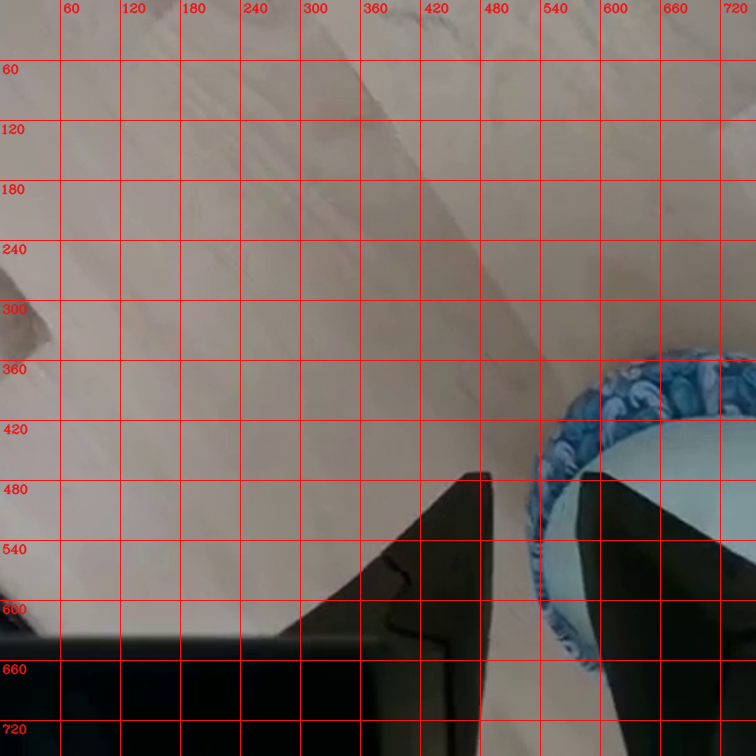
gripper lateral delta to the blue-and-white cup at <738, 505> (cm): right: 3
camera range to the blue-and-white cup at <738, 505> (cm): 11
